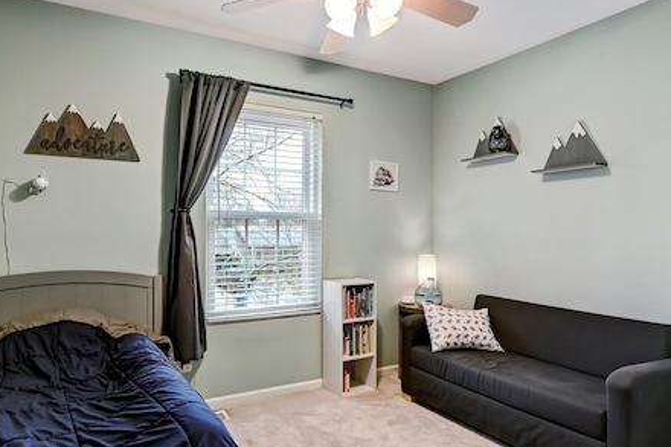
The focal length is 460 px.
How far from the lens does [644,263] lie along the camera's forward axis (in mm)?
3025

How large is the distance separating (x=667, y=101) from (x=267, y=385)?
123 inches

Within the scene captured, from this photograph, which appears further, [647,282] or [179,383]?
[647,282]

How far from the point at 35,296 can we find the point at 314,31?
249 centimetres

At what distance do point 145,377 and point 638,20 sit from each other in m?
3.45

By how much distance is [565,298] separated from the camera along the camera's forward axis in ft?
11.3

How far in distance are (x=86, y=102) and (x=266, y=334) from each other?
2.02m

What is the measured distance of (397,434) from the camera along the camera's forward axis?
288 centimetres

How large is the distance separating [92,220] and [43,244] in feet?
1.04

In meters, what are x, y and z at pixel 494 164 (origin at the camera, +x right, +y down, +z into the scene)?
(1.27, -0.47, 3.95)

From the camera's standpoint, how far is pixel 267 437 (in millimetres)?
2750

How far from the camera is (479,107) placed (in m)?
4.08

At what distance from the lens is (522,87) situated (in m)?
3.76

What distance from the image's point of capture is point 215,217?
3248mm

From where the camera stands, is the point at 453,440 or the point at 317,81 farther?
the point at 317,81

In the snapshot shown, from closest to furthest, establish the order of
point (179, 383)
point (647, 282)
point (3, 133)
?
point (179, 383)
point (3, 133)
point (647, 282)

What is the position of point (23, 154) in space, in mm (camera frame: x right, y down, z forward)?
(-1867, -412, 2586)

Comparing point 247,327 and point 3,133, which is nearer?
point 3,133

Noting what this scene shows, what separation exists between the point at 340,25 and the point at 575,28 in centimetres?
198

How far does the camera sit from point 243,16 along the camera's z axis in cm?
298

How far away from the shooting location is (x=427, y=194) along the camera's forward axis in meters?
4.46

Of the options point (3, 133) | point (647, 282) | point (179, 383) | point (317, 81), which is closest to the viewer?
point (179, 383)

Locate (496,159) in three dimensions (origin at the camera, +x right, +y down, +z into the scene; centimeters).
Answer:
(127, -51, 392)
